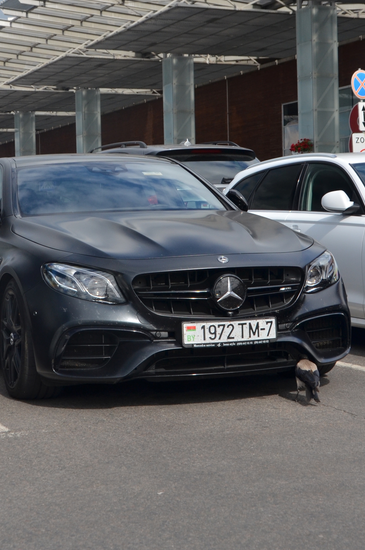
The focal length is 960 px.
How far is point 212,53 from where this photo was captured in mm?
31923

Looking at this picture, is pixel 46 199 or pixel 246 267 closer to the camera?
pixel 246 267

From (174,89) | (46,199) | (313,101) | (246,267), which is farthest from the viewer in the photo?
(174,89)

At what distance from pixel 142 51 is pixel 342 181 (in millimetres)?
24601

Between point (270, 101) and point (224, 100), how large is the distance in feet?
11.5

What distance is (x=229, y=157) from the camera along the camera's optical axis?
10.5m

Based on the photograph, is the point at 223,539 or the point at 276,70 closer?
the point at 223,539

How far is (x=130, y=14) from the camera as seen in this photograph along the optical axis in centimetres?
2742

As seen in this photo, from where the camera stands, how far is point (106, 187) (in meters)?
6.45

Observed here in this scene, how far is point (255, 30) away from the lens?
28608mm

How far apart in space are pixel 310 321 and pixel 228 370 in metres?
0.58

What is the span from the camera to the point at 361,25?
1122 inches

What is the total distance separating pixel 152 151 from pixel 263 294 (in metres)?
5.28

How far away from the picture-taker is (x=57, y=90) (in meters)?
38.6

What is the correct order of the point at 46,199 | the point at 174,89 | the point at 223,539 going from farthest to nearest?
the point at 174,89 > the point at 46,199 > the point at 223,539

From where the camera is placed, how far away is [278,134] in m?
35.1

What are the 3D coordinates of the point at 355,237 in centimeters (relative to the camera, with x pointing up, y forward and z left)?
(28, 727, -130)

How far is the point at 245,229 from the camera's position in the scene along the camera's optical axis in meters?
5.75

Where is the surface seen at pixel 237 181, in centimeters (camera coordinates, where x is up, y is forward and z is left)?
(88, 905, -52)

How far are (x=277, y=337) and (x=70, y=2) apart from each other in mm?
22611

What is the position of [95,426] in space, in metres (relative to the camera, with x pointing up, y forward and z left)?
(-0.77, 4.87, 0.44)

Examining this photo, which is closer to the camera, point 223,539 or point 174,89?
point 223,539

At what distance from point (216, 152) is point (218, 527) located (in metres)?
7.42
